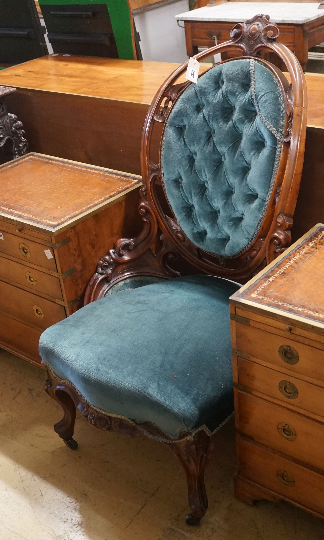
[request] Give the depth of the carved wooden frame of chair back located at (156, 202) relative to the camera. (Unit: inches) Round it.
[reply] About 86 in
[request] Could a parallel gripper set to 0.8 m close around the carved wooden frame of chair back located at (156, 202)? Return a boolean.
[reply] True
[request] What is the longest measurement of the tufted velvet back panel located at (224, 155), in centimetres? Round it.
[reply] About 49 cm
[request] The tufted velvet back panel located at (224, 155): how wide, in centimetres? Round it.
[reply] About 29 cm
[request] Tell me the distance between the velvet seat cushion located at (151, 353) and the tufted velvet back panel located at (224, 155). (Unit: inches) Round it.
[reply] About 21 in
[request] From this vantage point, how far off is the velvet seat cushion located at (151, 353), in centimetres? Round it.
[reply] About 183 cm
